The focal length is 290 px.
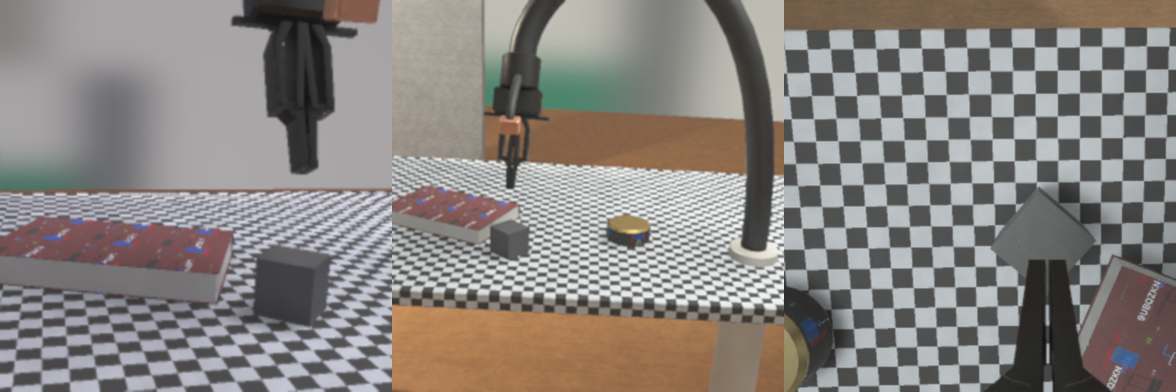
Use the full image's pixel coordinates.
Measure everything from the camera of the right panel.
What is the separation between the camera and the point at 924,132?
24.4 cm

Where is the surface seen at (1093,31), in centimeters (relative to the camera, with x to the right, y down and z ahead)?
(8.9, -12.8, 20.9)

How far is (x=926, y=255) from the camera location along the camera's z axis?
25.5 centimetres

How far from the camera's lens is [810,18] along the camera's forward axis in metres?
1.037

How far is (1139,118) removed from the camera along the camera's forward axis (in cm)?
20.8

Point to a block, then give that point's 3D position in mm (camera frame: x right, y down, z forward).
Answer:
[1041,236], at (42, 26, 184)

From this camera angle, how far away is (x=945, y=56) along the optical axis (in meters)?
0.234

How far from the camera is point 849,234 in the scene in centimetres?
26.6

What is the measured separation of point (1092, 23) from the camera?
2.813ft

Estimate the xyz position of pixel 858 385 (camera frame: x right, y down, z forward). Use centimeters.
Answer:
(-10.1, 16.6, 28.0)

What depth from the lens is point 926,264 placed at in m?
0.256
